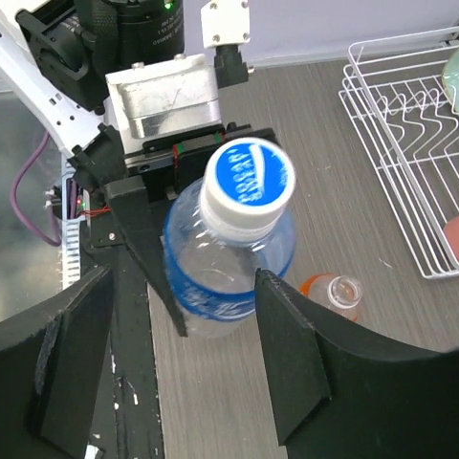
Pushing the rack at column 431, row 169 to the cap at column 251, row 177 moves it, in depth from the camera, closer
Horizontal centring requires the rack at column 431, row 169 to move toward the left.
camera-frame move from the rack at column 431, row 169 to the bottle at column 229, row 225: 401 mm to the left, 100 mm down and 509 mm back
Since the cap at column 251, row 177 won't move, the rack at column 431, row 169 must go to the left in the image to meet it.
